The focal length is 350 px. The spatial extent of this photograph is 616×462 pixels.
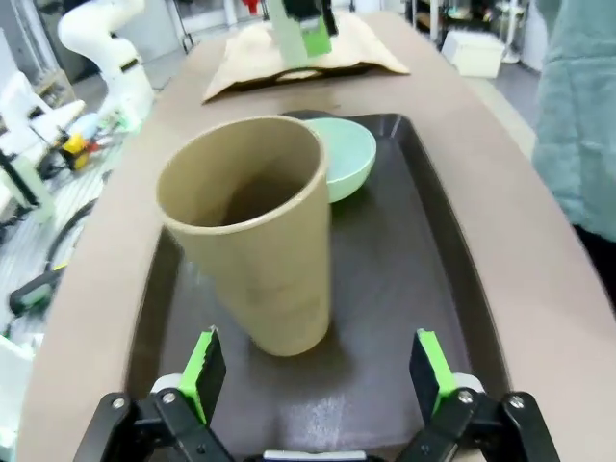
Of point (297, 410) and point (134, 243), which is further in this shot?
point (134, 243)

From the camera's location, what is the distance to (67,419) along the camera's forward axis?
0.235 metres

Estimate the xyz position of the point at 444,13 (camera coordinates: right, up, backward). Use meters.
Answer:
(1.068, 1.827, -2.274)

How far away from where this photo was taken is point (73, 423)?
0.233 m

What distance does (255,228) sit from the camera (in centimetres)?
13.4

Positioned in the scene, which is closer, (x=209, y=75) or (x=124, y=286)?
(x=124, y=286)

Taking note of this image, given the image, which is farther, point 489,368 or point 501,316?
point 501,316

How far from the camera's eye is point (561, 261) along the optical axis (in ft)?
0.928

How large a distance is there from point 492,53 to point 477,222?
8.358 feet

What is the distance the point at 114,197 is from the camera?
1.429 ft

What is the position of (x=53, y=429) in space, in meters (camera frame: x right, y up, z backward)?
(-0.244, -0.179, -0.227)

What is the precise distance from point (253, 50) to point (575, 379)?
0.812 metres

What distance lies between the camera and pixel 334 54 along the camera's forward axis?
2.071 feet

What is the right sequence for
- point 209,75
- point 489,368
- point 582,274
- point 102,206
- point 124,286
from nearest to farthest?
point 489,368
point 582,274
point 124,286
point 102,206
point 209,75

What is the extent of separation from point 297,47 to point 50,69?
330.3 centimetres

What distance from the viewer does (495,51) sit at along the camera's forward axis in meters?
2.095

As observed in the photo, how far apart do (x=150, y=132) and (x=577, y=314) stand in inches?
25.64

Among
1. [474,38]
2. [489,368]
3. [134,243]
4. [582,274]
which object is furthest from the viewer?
[474,38]

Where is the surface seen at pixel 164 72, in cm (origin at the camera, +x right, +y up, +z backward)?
(-157.5, 177.0, -318.7)

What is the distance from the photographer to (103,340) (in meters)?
0.289

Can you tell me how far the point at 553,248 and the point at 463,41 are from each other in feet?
8.116

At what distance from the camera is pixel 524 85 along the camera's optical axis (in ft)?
7.261

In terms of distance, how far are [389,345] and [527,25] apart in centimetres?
313.5
